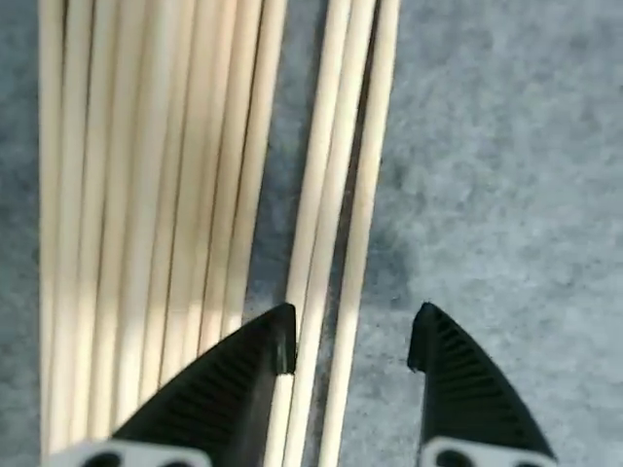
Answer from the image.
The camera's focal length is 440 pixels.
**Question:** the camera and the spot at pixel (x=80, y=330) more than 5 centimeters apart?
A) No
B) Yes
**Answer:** B

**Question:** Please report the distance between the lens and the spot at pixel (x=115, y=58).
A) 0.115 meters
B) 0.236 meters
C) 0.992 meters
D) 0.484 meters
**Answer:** A

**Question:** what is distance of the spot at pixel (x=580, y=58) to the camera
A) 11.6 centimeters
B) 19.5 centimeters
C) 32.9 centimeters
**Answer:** A

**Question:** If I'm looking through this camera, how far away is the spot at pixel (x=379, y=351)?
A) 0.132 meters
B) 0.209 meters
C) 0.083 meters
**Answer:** A

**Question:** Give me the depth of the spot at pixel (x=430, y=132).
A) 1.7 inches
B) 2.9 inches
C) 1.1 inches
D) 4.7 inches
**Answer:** D

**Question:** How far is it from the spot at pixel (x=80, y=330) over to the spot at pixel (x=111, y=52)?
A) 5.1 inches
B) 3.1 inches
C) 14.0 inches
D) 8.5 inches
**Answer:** B

